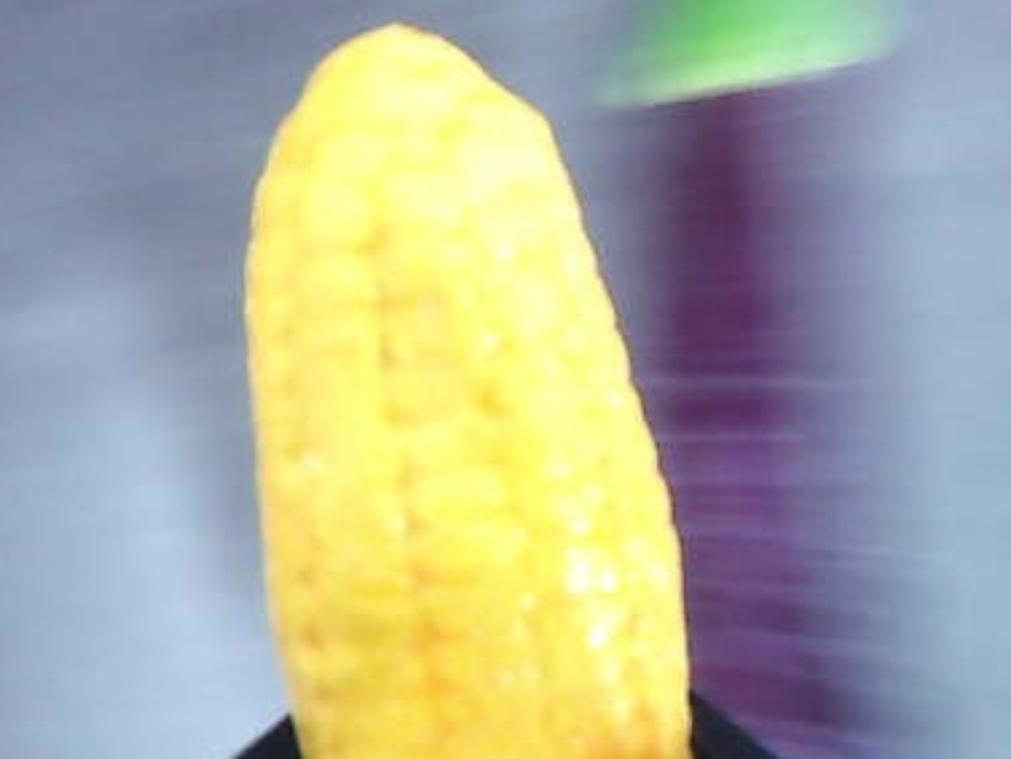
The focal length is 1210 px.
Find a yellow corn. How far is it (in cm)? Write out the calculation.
Position in the image: (478, 620)
Endpoints: (273, 604), (676, 565)
Apparent span = √((676 - 273)² + (604 - 565)²) = 405 px
Actual span ≈ 3.6 cm
Distance = focal length × actual span / apparent span = 1210 × 3.6 / 405 = 10.8 cm
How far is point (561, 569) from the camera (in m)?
0.100
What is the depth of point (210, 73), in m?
0.190
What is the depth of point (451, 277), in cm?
9.6
